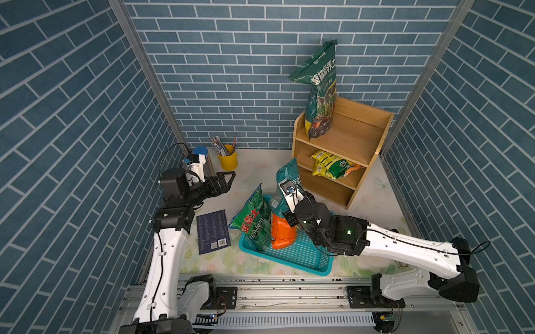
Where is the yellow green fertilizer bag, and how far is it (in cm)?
(324, 163), 89.1 cm
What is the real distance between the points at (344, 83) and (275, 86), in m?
0.318
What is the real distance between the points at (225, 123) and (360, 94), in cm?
70.3
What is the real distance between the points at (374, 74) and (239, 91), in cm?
61.7
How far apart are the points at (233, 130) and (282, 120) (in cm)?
28.5
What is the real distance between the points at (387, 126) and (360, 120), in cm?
15.8
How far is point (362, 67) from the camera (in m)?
0.889
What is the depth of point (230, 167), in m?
1.124
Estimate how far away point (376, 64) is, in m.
0.883
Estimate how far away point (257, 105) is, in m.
1.028
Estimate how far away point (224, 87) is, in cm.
95.5
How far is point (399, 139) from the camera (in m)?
1.119
